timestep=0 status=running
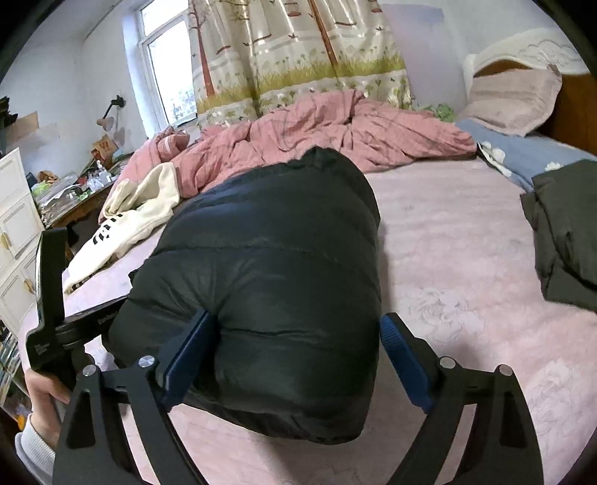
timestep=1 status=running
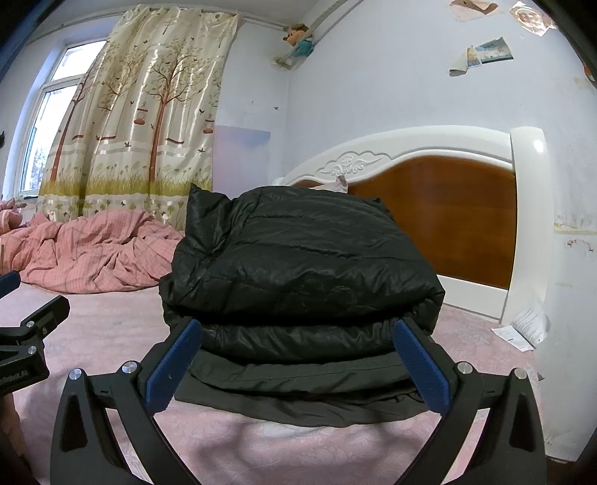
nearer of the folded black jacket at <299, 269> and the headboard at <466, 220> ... the folded black jacket
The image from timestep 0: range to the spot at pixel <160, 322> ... 10.9cm
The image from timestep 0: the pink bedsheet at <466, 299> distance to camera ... 16.2cm
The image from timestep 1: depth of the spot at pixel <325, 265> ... 16.4cm
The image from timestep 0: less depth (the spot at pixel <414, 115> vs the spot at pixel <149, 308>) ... the spot at pixel <149, 308>
